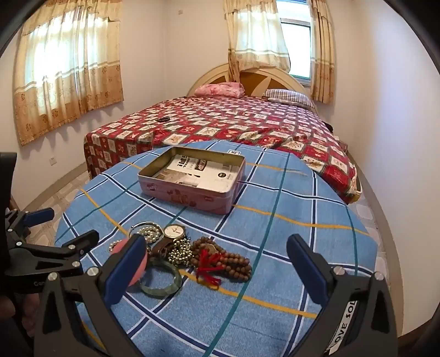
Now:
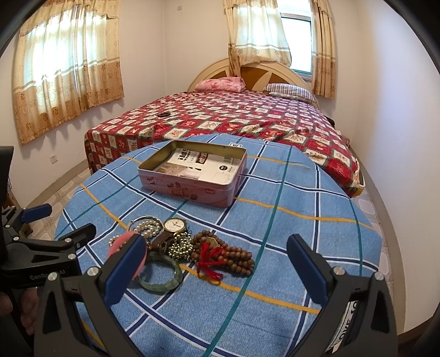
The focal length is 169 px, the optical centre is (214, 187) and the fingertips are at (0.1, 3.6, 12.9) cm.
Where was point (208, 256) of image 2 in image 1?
[207, 262]
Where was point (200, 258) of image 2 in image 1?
[199, 264]
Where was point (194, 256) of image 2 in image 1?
[193, 261]
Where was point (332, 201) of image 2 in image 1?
[329, 208]
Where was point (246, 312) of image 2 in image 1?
[243, 316]
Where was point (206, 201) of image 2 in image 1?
[205, 208]
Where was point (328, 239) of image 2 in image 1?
[324, 246]
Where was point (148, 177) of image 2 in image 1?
[148, 184]
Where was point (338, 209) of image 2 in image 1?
[334, 216]
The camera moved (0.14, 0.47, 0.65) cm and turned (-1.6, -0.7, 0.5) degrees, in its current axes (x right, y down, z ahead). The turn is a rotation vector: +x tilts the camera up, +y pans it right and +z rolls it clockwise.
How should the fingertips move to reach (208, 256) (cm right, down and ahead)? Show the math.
Same point in image 1: (207, 262)
Lens distortion: small
With the camera's turn undone = (207, 262) rotated by (1.6, 0.7, -0.5) degrees = (210, 256)
Parallax in x = 210 - 208 = 2 px, too small to triangulate
Depth by eye ~ 18.2 cm
Right of the camera ~ -0.7 cm
Down from the camera ~ 8.0 cm
From the fingertips = (right, down, depth) - fingertips = (-0.7, 8.0, 18.2) - (0.1, 3.6, 12.9) = (-0.8, 4.4, 5.3) cm
Between the fingers? no
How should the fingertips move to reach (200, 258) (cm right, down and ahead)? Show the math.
Same point in image 1: (199, 264)
Lens distortion: small
With the camera's turn undone = (199, 264) rotated by (1.6, 0.7, -0.5) degrees = (202, 258)
Parallax in x = 202 - 200 = 2 px, too small to triangulate
Depth by eye ~ 18.4 cm
Right of the camera ~ -1.7 cm
Down from the camera ~ 8.3 cm
From the fingertips = (right, down, depth) - fingertips = (-1.7, 8.3, 18.4) - (0.1, 3.6, 12.9) = (-1.8, 4.7, 5.5) cm
Between the fingers? no
